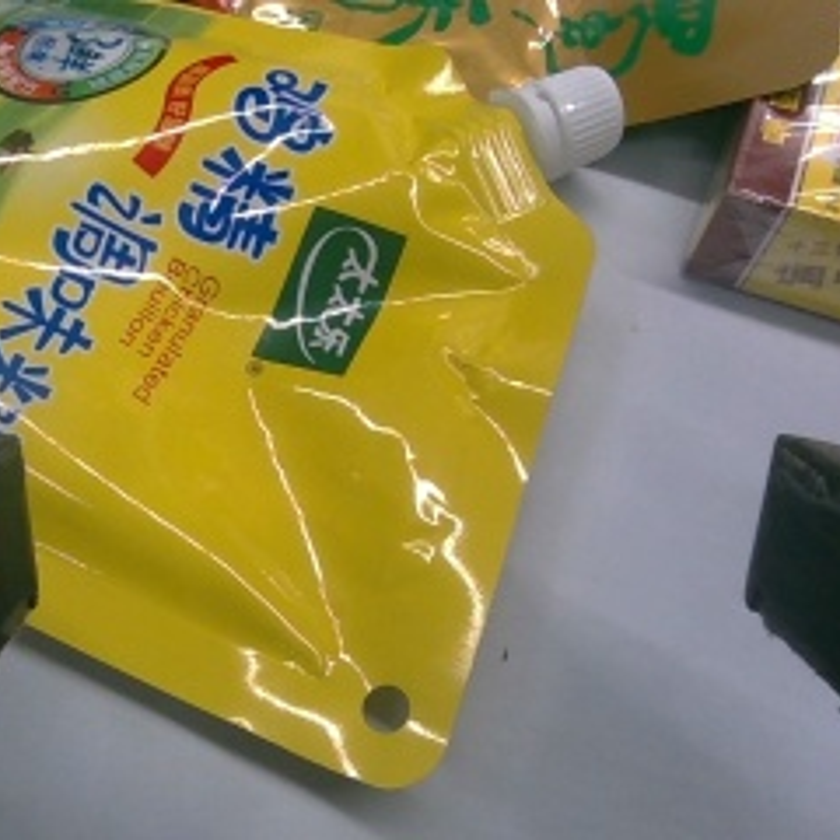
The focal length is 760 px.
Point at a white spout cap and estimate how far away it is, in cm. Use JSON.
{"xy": [565, 110], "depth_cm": 15.7}
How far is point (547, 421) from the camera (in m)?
0.15
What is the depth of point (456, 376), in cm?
13.6
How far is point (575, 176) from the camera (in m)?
0.18
